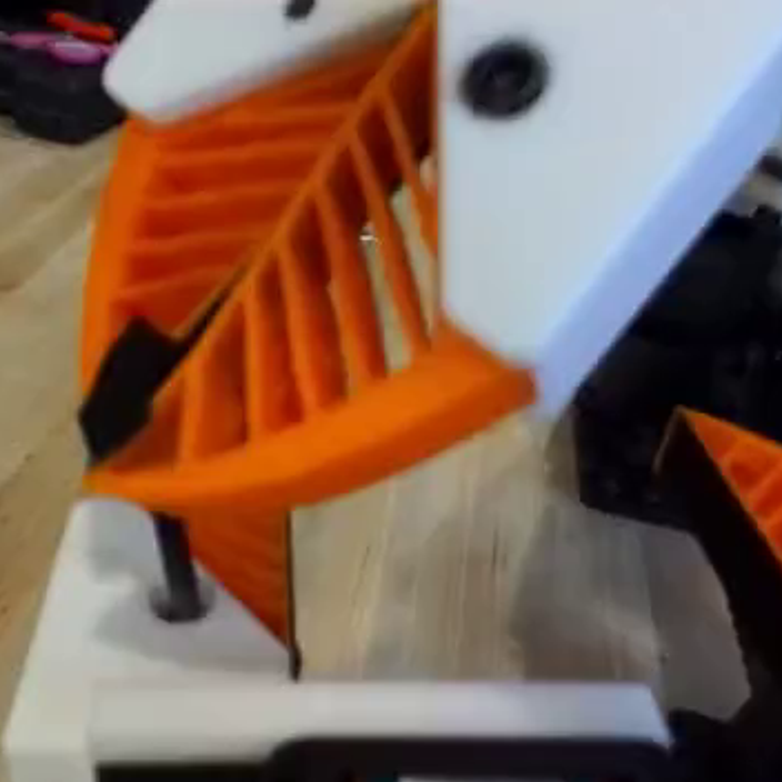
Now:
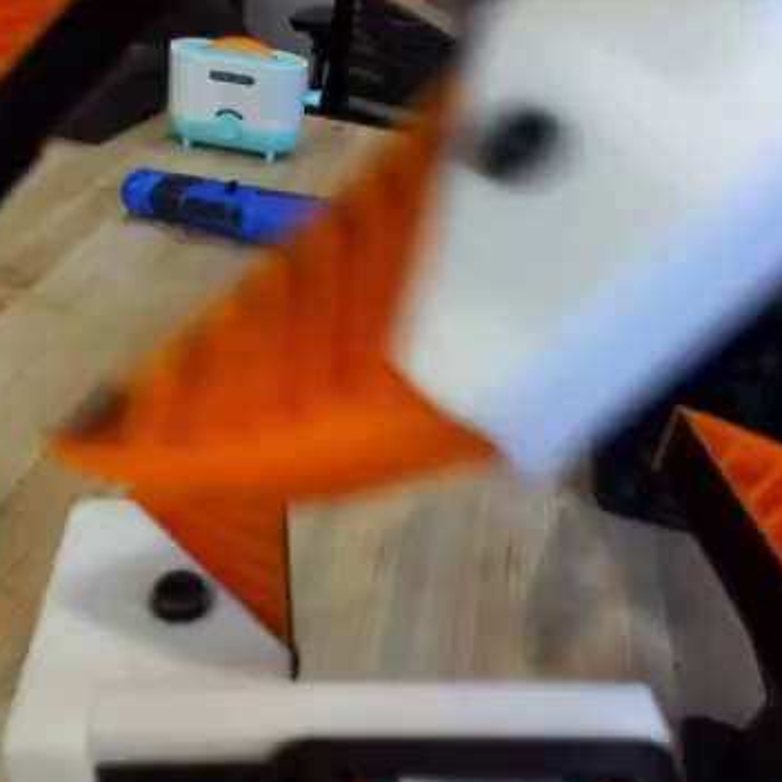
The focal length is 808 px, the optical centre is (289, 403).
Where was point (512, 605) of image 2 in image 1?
[499, 602]
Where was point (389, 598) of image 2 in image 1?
[377, 597]
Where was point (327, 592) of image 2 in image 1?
[315, 592]
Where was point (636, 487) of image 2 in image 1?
[619, 484]
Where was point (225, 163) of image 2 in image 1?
hidden
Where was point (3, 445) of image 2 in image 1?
out of view
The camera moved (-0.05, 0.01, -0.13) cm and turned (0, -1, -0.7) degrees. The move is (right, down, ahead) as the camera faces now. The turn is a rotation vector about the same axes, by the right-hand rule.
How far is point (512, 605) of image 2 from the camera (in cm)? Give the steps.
Match in image 1: (499, 602)
Lens distortion: small
With the camera's turn undone = (499, 602) rotated by (0, 1, 0.7) degrees = (512, 606)
Disparity in y = 606 - 605 = 1 px, too small to triangulate
Depth ≈ 37.6 cm
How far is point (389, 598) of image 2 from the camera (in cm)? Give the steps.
Match in image 1: (377, 597)
Lens distortion: small
With the camera's turn undone = (377, 597) rotated by (0, 1, 0.7) degrees = (389, 599)
Disparity in y = 599 - 598 = 1 px, too small to triangulate
Depth ≈ 36.9 cm
